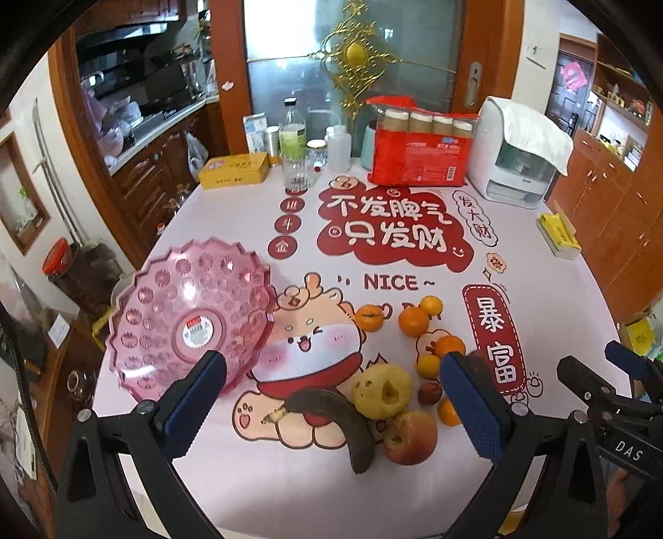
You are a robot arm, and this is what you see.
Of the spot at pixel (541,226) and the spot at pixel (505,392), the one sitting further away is the spot at pixel (541,226).
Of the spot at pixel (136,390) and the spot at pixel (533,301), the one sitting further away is the spot at pixel (533,301).
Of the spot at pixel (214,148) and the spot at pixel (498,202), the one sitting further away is the spot at pixel (214,148).
